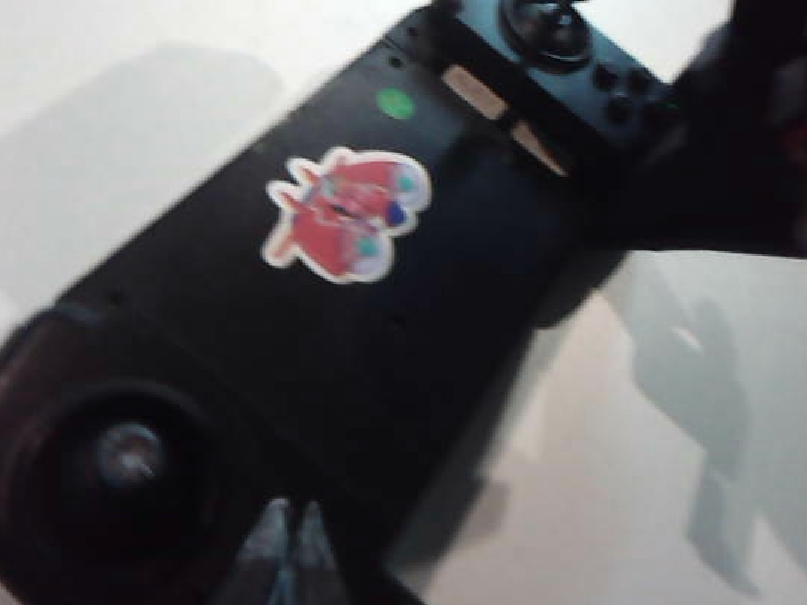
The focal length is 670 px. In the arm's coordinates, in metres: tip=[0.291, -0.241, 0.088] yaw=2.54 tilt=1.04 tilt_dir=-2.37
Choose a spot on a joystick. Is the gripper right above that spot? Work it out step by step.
Joystick: pixel (125, 455)
Spot straight below the gripper: (222, 568)
Error right in the image ~ -0.024 m
Error up in the image ~ 0.012 m
Image right, in the arm's axes = (cos(yaw), sin(yaw)) = (cos(2.54), sin(2.54)) = (-0.824, 0.566)
Image up, in the arm's axes = (-sin(yaw), cos(yaw)) = (-0.566, -0.824)
Move = error right * image right + error up * image up = -0.024 * (-0.824, 0.566) + 0.012 * (-0.566, -0.824) = (0.013, -0.023) m
Goal = tip + move = (0.291, -0.241) + (0.013, -0.023) = (0.304, -0.264) m
Length of the move = sqrt(0.013**2 + (-0.023)**2) = 0.026 m
Lined up (within 0.02 m)? 0.026 >= 0.02, so no
